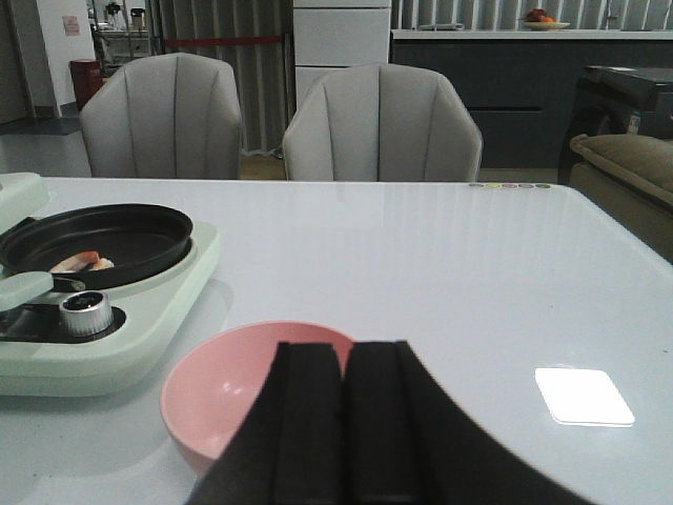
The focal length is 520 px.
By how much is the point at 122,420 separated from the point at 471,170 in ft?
3.368

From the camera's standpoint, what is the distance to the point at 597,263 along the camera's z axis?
2.039 ft

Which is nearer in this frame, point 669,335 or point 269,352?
point 269,352

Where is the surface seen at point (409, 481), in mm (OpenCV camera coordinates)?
(11, 34, 74)

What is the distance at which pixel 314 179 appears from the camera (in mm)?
1300

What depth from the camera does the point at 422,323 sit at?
0.498 meters

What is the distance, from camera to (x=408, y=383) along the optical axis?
0.305 ft

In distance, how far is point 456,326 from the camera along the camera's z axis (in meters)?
0.494

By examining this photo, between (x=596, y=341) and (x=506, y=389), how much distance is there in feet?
0.400

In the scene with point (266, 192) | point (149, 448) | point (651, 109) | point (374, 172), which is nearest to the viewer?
point (149, 448)

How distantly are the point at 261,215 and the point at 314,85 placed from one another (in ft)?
2.110

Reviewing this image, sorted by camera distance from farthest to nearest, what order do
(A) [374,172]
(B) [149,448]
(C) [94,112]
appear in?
(C) [94,112], (A) [374,172], (B) [149,448]

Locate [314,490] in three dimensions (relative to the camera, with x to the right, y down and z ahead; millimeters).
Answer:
(-2, 33, 69)

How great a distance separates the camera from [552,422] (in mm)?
377

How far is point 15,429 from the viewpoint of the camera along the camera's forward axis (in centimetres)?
36.6

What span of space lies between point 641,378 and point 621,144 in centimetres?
127.5

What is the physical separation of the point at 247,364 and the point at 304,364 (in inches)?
11.28

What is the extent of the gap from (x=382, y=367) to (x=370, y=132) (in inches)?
50.89

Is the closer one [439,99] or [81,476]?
[81,476]

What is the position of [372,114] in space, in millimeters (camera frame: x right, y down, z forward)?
(102, -329, 1350)

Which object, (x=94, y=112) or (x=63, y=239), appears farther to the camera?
(x=94, y=112)

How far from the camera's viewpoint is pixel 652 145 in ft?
4.687

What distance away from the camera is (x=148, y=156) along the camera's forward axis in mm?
1656
